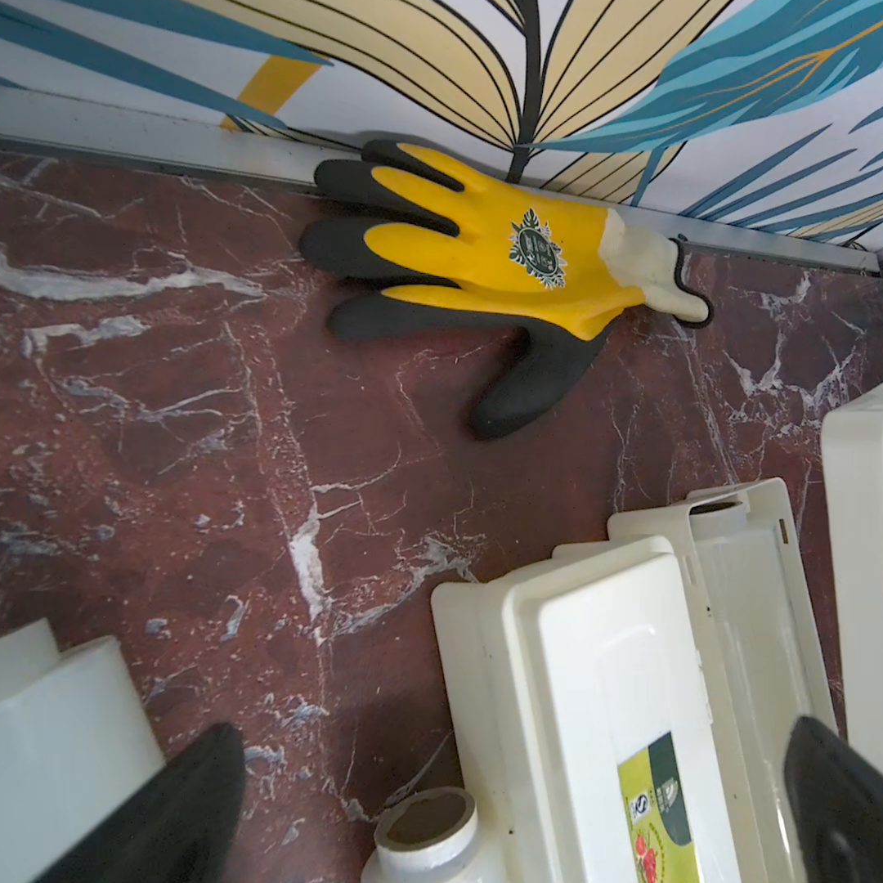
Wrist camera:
Which way must you shift to be aligned with the yellow-black glove at (x=484, y=254): left or right?
Answer:
left
In gripper terms, how much left/right and up/down until the tool tip points at the label at (x=647, y=775)? I need it in mm. Count right and up as positive.
Answer:
+50, -109
Vertically, in the tool's frame, how far is it from the tool tip's line to the yellow-black glove at (x=484, y=254)? I need it in mm. Use signs: + is up.
Answer:
+36
How far must the jaws travel forward to reach the level of the yellow-black glove at (x=484, y=254)? I need it in mm.
Answer:
230
